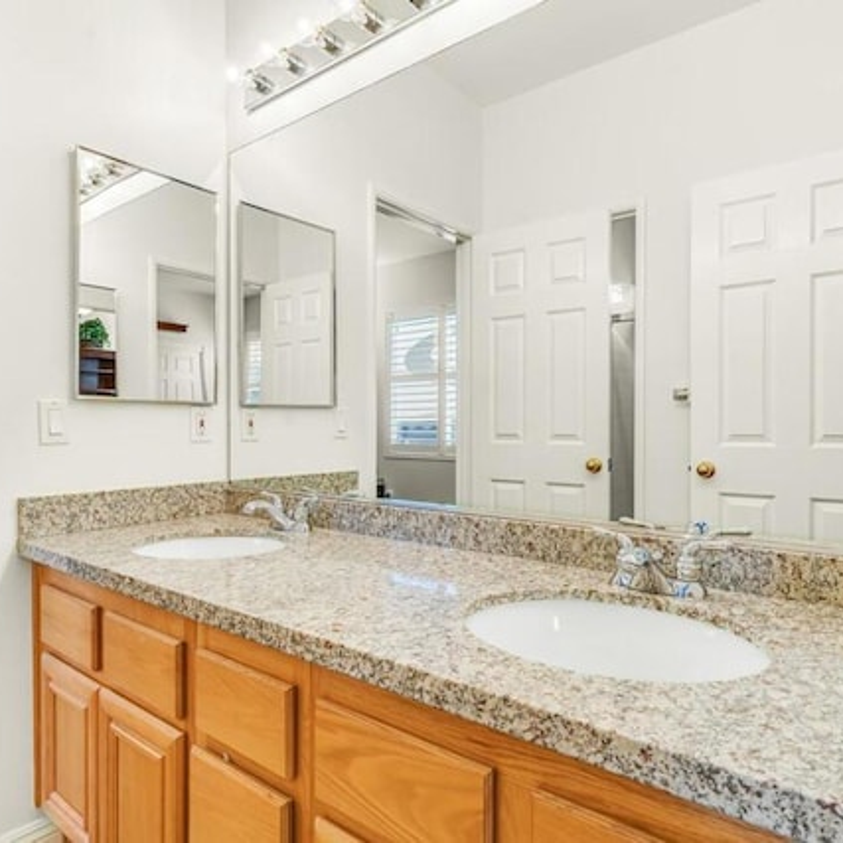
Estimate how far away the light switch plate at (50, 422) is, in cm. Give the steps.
Opposite edges: (50, 398), (53, 445)
Physical size ≈ 12.2 cm
Size in pixels = √((53 - 50)² + (445 - 398)²) = 47 px
Focal length ≈ 640 px
Depth = focal length · physical size / size in pixels = 640 · 12.2 / 47 = 166.1 cm
